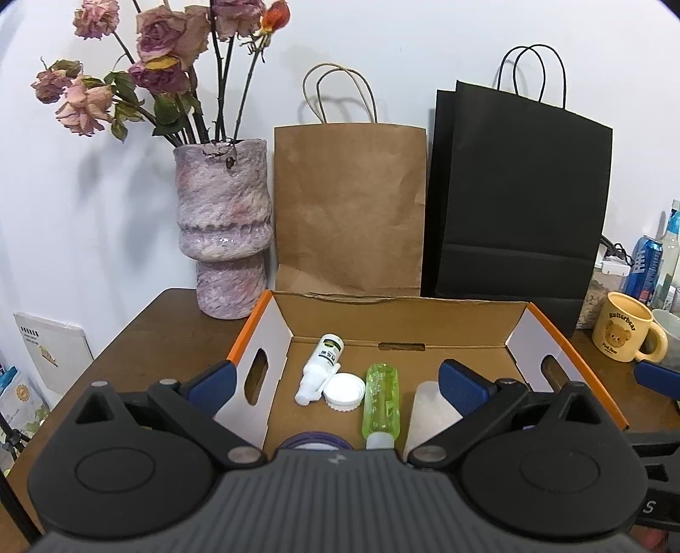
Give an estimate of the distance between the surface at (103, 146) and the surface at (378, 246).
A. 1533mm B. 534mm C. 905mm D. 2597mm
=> B
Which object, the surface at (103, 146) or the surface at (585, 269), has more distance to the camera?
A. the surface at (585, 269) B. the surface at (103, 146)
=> B
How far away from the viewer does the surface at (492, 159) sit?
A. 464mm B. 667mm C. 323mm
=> C
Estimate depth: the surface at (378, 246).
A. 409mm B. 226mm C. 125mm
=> A
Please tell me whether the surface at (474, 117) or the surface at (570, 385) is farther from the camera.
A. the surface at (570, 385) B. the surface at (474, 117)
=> B
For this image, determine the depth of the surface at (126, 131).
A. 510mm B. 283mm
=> B
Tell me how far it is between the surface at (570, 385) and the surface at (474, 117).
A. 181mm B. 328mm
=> B
